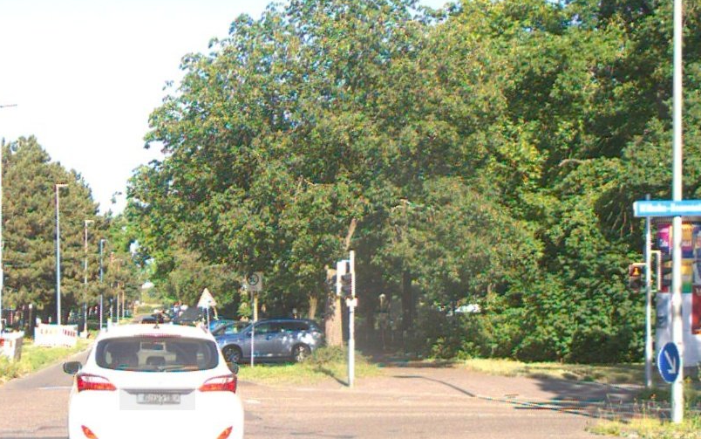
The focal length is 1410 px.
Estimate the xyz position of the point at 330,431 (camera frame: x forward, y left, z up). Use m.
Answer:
(20.38, 0.28, -2.93)

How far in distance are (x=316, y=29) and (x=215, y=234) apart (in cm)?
650

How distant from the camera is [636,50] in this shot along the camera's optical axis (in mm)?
46923

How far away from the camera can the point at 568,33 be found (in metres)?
47.5

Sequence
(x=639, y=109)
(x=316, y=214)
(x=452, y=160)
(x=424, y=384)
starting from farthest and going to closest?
1. (x=639, y=109)
2. (x=452, y=160)
3. (x=316, y=214)
4. (x=424, y=384)

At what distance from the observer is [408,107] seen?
41.2 metres

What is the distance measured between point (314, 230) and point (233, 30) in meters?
6.54

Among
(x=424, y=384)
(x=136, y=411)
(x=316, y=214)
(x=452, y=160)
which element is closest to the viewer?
(x=136, y=411)

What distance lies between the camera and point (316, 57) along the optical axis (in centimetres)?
4006

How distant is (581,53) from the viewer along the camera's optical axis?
47145 millimetres

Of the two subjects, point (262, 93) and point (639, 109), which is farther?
point (639, 109)

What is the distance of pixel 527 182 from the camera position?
47429mm

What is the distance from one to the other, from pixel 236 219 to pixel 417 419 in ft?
60.8

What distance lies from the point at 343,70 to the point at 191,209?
7.13 metres

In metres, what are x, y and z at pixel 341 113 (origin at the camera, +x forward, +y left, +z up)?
(42.65, 0.30, 3.01)

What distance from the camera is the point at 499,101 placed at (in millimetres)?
44374

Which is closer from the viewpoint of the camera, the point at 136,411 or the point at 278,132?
the point at 136,411

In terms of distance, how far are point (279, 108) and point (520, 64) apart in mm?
9775

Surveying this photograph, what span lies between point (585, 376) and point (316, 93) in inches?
419

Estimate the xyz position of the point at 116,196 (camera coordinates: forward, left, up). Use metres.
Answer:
(43.21, 7.21, 0.68)

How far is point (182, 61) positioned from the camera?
1620 inches

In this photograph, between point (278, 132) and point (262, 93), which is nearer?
point (262, 93)

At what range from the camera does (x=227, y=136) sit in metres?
40.0
